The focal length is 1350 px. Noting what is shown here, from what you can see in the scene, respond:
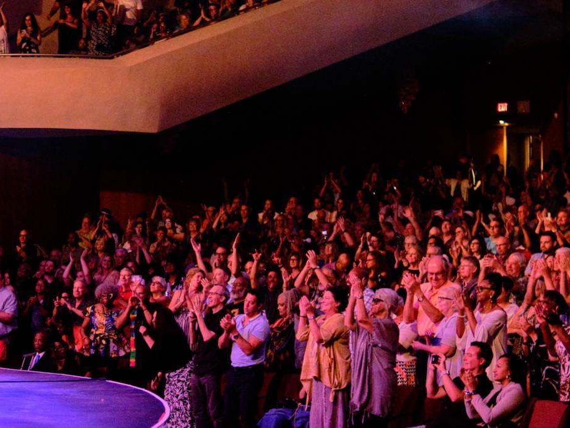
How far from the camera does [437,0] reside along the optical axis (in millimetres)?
12477

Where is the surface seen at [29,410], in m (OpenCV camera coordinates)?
(-1.23, 0.95, 6.42)

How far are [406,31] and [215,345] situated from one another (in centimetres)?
507

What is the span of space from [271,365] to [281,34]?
4762mm

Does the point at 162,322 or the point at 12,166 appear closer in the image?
the point at 162,322

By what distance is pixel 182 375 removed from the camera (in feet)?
28.0

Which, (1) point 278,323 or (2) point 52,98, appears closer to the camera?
(1) point 278,323

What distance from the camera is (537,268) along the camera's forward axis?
25.7 feet

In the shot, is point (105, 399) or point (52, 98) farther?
point (52, 98)

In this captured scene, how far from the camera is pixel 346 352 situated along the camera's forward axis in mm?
7732

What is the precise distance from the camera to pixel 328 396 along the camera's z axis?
774cm

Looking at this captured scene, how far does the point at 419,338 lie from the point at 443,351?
0.36 metres

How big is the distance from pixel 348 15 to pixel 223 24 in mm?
1170

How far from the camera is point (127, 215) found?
1559 centimetres

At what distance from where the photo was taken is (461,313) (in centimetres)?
737

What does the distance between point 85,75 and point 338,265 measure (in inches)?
187

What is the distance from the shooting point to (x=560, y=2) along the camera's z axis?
13519 mm

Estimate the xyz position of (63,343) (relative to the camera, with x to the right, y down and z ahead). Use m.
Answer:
(-1.68, 0.99, 10.19)

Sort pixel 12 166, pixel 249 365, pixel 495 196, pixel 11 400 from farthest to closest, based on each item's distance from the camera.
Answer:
pixel 12 166 → pixel 495 196 → pixel 249 365 → pixel 11 400

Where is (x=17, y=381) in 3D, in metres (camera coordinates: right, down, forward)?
(-1.58, 1.00, 7.91)

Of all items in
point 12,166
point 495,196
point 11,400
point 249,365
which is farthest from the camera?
point 12,166

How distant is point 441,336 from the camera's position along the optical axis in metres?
7.49

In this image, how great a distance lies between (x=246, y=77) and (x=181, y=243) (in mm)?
1812
